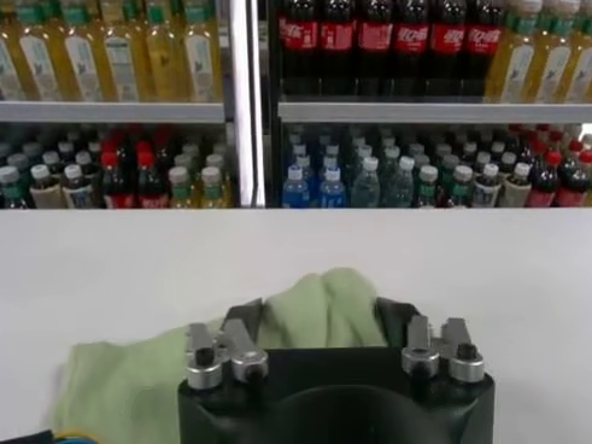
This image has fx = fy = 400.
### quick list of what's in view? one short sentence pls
A cloth on a white surface, shelves of bottled drinks behind it, and the black gripper with metal fittings in front.

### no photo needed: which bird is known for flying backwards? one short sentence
The hummingbird is known for being able to fly backwards.

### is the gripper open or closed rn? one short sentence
The gripper is open, with its two fingers spread apart.

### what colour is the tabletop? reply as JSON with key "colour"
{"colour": "white"}

### Tell me: pixel (566, 392) or pixel (541, 158), which is nearer the camera?
pixel (566, 392)

### Camera-to-point near (117, 375) range in m?
0.193 metres

